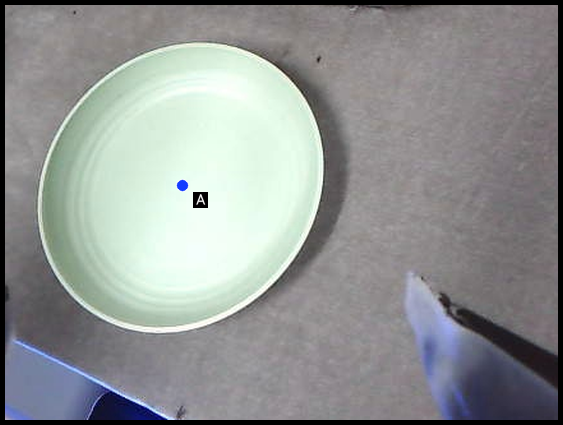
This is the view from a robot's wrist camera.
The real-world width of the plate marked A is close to 195 millimetres.
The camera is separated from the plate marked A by 388 millimetres.
